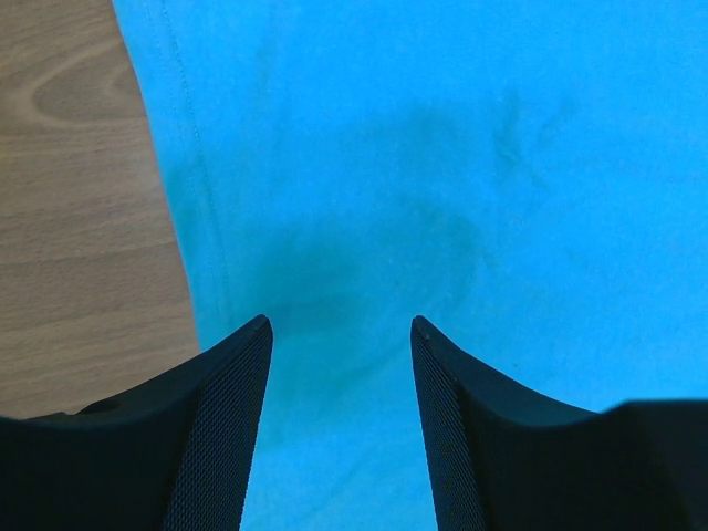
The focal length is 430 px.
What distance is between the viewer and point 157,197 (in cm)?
18.3

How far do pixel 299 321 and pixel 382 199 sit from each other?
0.219 ft

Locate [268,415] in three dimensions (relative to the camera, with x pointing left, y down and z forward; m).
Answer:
(0.043, 0.070, 0.210)

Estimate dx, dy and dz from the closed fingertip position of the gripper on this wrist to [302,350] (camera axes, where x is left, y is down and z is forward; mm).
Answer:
(19, 18, 54)

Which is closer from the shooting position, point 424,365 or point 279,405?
point 424,365

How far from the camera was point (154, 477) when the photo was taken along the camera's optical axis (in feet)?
0.211

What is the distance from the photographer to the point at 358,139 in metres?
0.181

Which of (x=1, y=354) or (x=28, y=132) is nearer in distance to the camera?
(x=28, y=132)

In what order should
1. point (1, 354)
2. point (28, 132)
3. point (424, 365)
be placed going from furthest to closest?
point (1, 354)
point (28, 132)
point (424, 365)

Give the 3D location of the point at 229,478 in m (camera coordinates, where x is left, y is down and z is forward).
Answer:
(0.030, 0.048, 0.100)

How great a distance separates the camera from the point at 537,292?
0.201 m

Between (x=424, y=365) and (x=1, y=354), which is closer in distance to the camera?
(x=424, y=365)

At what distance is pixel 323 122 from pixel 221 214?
0.190ft

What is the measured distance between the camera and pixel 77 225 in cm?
18.4

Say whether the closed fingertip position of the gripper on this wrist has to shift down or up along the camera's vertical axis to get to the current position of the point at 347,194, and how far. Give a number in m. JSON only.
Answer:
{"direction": "up", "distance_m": 0.052}

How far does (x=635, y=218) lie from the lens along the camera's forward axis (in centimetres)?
19.5

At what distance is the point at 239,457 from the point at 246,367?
0.86 inches

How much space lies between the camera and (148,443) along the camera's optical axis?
0.205 ft

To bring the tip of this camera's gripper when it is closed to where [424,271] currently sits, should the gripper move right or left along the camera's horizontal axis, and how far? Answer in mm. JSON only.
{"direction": "right", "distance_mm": 37}

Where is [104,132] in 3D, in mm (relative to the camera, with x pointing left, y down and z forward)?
(103, -57, 175)

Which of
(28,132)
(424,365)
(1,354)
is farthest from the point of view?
(1,354)

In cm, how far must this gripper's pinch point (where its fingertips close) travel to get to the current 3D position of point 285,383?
7.3

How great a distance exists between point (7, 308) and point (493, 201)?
222mm

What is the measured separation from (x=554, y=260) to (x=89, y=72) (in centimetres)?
21.3

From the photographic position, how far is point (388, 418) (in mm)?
214

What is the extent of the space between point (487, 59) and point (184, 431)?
0.173 m

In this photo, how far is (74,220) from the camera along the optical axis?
0.184 meters
